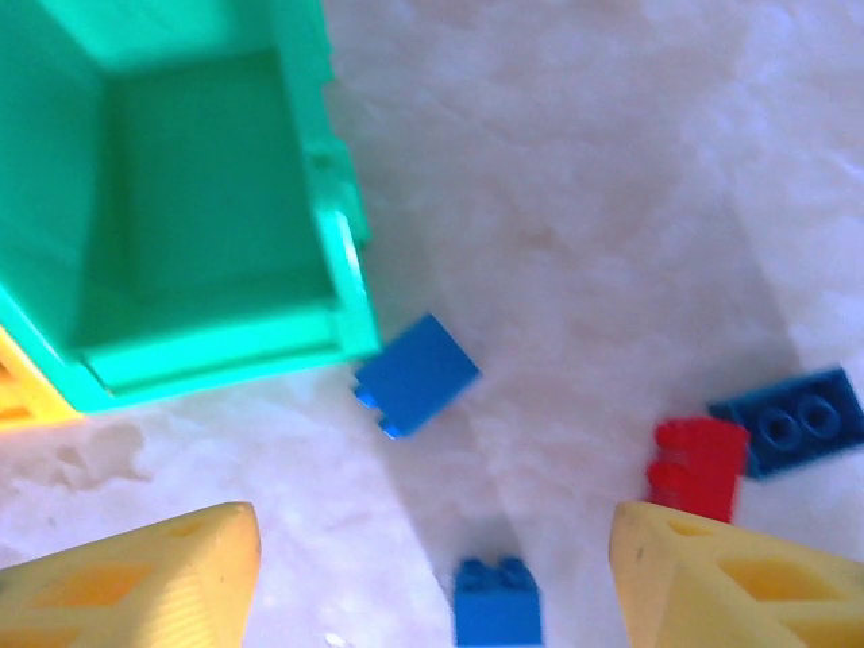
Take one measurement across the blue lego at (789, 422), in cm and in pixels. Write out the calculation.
True size ≈ 3.2 cm
Edge pixels: (777, 384), (803, 464)
Apparent size = sqrt((803 - 777)^2 + (464 - 384)^2) = 84 px
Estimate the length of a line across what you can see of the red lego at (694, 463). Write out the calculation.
True size ≈ 3.0 cm
Edge pixels: (658, 454), (737, 475)
Apparent size = sqrt((737 - 658)^2 + (475 - 454)^2) = 82 px
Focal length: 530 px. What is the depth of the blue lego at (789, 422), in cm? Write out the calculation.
Distance from the camera = focal length * true size / apparent size = 530 * 3.2 / 84 = 20.2 cm
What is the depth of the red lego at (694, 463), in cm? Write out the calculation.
Distance from the camera = focal length * true size / apparent size = 530 * 3.0 / 82 = 19.4 cm
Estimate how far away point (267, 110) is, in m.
0.258
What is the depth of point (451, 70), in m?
0.261
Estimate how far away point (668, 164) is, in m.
0.247
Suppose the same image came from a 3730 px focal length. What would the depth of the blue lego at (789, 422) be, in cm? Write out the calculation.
Distance from the camera = focal length * true size / apparent size = 3730 * 3.2 / 84 = 142.1 cm
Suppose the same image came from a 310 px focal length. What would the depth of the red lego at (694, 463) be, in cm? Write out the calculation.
Distance from the camera = focal length * true size / apparent size = 310 * 3.0 / 82 = 11.3 cm
